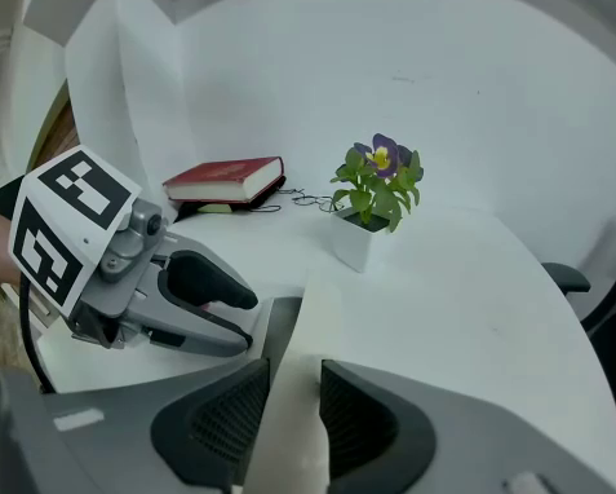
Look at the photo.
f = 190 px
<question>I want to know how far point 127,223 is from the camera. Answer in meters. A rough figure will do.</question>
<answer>Around 0.10 meters.</answer>
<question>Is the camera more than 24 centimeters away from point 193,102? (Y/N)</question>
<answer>Y.</answer>
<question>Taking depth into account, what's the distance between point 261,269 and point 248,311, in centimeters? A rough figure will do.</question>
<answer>Around 7 centimeters.</answer>
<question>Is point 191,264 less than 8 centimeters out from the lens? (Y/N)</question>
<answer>N.</answer>
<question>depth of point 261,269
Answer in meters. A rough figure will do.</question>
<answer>Around 0.26 meters.</answer>
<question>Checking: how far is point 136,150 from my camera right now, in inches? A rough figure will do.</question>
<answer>Around 14 inches.</answer>
